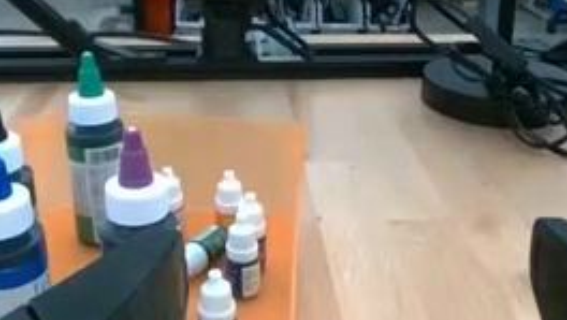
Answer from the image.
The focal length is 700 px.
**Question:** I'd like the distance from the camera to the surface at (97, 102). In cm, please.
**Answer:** About 40cm

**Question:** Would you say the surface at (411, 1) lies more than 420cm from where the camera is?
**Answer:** No

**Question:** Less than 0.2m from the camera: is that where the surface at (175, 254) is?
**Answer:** Yes

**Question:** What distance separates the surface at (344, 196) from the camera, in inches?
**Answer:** About 20in

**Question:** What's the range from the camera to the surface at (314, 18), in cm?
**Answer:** About 233cm

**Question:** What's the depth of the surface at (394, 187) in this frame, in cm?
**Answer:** About 51cm

